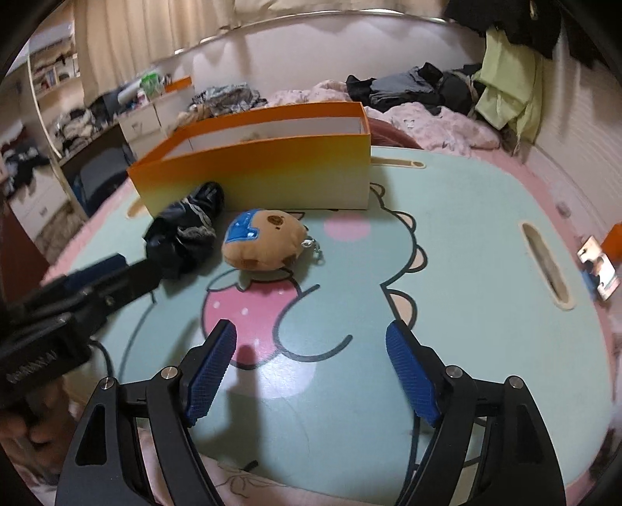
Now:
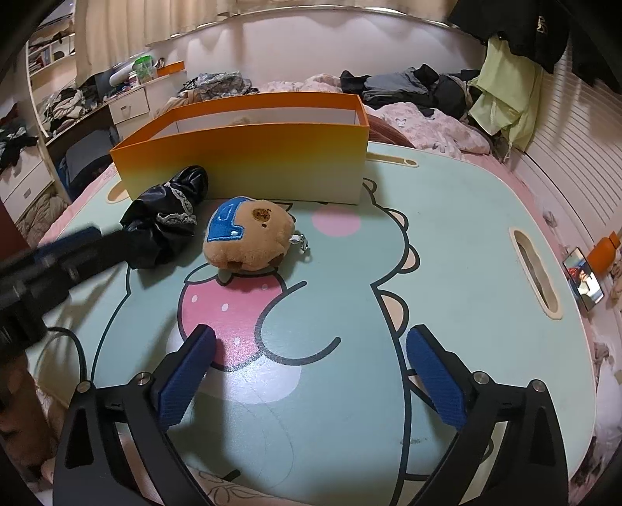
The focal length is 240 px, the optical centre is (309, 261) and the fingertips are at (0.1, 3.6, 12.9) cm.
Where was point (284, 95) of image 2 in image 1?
[290, 108]
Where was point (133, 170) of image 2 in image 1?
[151, 187]
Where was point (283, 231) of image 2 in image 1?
[296, 234]
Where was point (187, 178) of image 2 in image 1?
[204, 193]
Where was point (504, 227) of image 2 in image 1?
[514, 221]
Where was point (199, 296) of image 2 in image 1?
[220, 302]
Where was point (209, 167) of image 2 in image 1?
[224, 182]
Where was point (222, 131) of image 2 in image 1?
[234, 148]
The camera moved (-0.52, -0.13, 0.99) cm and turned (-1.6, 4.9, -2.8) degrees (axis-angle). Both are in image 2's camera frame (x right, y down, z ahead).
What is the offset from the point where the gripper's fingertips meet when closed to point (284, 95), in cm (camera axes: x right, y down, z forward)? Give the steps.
Same point in image 1: (290, 108)
Lens distortion: too large to triangulate
Estimated depth ≈ 22.3 cm
Right of the camera ≈ -2.8 cm
Down from the camera ≈ -18.7 cm
From the fingertips = (right, down, depth) − fingertips = (-2.8, -18.7, 22.3) − (0.1, 3.6, 12.9) = (-2.9, -22.3, 9.4) cm
Between the fingers? no
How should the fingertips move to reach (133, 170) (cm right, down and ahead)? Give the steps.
Same point in image 1: (151, 187)
Lens distortion: too large to triangulate
Estimated depth ≈ 16.8 cm
Right of the camera ≈ -16.4 cm
Down from the camera ≈ -8.5 cm
From the fingertips = (right, down, depth) − fingertips = (-16.4, -8.5, 16.8) − (0.1, 3.6, 12.9) = (-16.5, -12.1, 3.9) cm
Between the fingers? no
